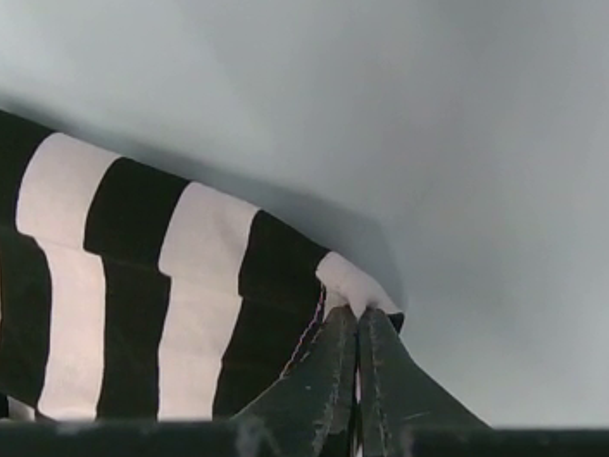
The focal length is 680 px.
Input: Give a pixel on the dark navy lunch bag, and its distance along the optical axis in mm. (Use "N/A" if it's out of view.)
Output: N/A
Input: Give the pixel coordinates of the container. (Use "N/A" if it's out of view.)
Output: N/A
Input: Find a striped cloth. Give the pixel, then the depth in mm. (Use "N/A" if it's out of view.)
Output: 61,269, 220 millimetres
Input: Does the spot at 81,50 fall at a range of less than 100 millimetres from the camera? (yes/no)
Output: no
